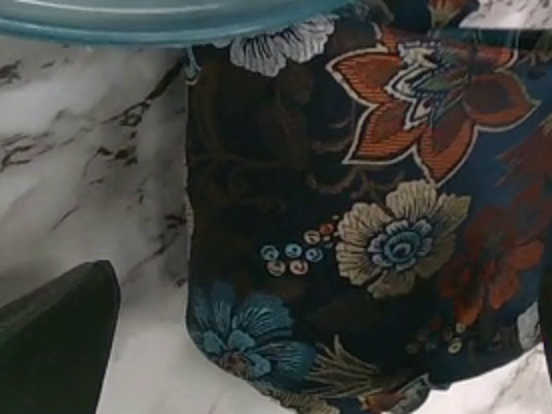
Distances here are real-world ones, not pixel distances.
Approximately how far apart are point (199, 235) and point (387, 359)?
42mm

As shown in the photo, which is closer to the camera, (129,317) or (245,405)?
(129,317)

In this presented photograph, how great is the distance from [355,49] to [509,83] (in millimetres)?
28

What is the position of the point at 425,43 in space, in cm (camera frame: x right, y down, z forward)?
(2.4, -2.7, 12.5)

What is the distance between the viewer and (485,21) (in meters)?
0.220

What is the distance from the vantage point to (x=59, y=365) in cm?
12.8

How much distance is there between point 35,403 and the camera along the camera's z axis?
0.388ft

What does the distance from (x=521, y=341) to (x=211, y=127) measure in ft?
0.264

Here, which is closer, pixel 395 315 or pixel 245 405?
pixel 395 315

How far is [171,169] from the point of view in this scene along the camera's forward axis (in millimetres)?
176

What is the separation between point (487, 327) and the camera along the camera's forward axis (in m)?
0.155

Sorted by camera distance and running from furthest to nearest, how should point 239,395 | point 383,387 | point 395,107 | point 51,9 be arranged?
point 239,395 → point 383,387 → point 395,107 → point 51,9

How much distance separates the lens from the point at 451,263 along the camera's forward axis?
0.143 metres

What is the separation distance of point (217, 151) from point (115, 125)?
3.6cm

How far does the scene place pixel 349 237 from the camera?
0.448ft

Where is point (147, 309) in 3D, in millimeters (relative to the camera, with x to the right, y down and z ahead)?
(-28, 23, 180)

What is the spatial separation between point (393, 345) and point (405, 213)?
0.027 meters

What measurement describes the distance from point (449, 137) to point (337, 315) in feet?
0.125

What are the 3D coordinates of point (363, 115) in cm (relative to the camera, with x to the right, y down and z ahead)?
(1.4, -1.5, 12.8)

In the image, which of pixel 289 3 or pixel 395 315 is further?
pixel 395 315

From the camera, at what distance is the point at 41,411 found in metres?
0.121

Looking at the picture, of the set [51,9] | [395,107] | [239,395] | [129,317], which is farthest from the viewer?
[239,395]

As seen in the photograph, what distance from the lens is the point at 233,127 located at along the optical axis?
13.6cm
